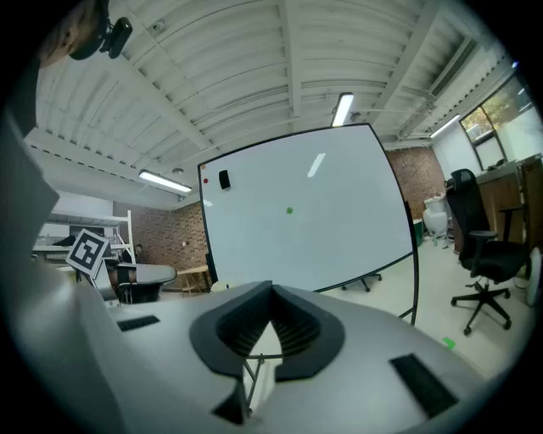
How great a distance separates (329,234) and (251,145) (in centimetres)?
69.5

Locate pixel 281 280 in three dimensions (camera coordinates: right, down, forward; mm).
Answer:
(57, 339, 634)

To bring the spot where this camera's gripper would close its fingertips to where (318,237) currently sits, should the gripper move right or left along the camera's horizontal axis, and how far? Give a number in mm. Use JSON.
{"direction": "right", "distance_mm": 255}

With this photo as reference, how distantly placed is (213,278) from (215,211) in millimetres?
400

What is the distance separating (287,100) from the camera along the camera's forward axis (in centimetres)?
154.9

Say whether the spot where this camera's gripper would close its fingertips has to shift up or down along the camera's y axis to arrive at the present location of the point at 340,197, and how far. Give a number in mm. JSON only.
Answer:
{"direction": "up", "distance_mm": 155}

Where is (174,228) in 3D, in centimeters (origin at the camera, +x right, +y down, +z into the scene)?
(-285.0, 37.3, 328.8)

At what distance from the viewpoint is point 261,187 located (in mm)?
699

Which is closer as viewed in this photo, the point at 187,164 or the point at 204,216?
the point at 204,216

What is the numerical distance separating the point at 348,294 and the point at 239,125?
3.278m

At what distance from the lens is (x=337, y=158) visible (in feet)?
2.182

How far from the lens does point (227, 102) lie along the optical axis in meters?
1.390

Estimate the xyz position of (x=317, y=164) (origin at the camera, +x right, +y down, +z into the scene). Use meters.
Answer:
(0.268, -0.294, 0.675)

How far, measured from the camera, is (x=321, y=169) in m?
0.669

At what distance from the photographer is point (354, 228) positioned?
24.23 inches

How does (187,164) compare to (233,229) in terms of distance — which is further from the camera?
(187,164)

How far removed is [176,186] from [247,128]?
181.7cm

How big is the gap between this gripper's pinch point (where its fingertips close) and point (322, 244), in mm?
598

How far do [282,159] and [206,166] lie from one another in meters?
0.489

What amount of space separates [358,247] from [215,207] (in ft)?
2.734

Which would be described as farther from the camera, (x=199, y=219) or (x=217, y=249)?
(x=199, y=219)

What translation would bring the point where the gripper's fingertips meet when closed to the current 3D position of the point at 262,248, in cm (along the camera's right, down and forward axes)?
(-3.5, 12.1, 55.6)

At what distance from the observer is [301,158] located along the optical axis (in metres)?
0.690

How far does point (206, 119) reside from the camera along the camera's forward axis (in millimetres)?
1534

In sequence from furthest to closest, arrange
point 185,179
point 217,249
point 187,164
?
point 185,179, point 187,164, point 217,249

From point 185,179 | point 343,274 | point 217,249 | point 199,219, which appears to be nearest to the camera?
point 343,274

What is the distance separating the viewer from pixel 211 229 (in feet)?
2.334
